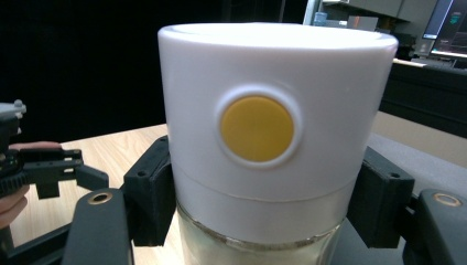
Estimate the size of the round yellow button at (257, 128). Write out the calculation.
True span ≈ 1.7 cm
Opposite edges: (220, 128), (293, 128)
Span in the image = 293 - 220 = 73 px
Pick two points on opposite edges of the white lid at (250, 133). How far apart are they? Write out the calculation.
True span ≈ 5.6 cm
Opposite edges: (169, 133), (369, 133)
Span in the image = 369 - 169 = 200 px
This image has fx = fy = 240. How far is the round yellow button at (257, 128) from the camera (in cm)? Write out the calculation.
Distance from the camera = focal length × true span / span in the image = 240 × 1.7 / 73 = 5.6 cm
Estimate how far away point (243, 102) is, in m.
0.053
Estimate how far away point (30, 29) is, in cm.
98.7
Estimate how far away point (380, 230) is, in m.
0.075
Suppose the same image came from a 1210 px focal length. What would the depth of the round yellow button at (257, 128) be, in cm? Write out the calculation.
Distance from the camera = focal length × true span / span in the image = 1210 × 1.7 / 73 = 28.2 cm
